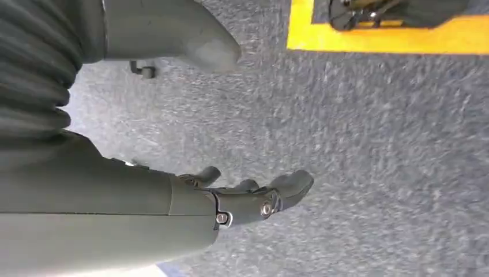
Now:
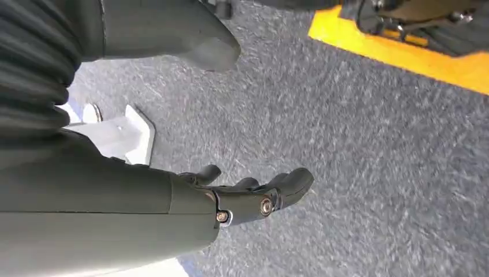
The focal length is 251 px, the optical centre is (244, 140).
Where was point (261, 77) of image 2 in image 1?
[252, 98]
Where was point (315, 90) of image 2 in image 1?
[307, 96]
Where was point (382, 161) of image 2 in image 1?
[394, 146]
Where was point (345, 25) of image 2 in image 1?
[319, 29]
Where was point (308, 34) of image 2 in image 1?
[287, 47]
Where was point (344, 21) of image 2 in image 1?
[318, 25]
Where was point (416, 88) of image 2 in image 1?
[405, 67]
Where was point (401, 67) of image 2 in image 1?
[383, 52]
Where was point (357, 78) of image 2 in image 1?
[346, 73]
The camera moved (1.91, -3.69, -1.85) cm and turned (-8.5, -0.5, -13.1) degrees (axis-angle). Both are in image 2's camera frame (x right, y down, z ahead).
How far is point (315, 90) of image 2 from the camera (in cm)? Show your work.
In image 1: (307, 96)
Lens distortion: small
Without the rotation = (307, 96) rotated by (8.5, 0.5, 13.1) degrees = (324, 73)
Parallax in y = 73 - 90 = -17 px
Pixels from centre = 73 - 140 = -67 px
Depth = (focal length * move down - pixels from centre * move ahead) / parallax = (251 * (-3.69) - (-67) * (-1.85)) / (-17) = (-926.19 - 123.95) / (-17) = -1050.14 / (-17) = 61.8 cm
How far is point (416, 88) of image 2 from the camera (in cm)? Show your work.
In image 1: (405, 67)
Lens distortion: small
Without the rotation = (405, 67) rotated by (8.5, 0.5, 13.1) degrees = (433, 66)
Parallax in y = 66 - 88 = -22 px
Pixels from centre = 66 - 140 = -74 px
Depth = (focal length * move down - pixels from centre * move ahead) / parallax = (251 * (-3.69) - (-74) * (-1.85)) / (-22) = (-926.19 - 136.9) / (-22) = -1063.09 / (-22) = 48.3 cm
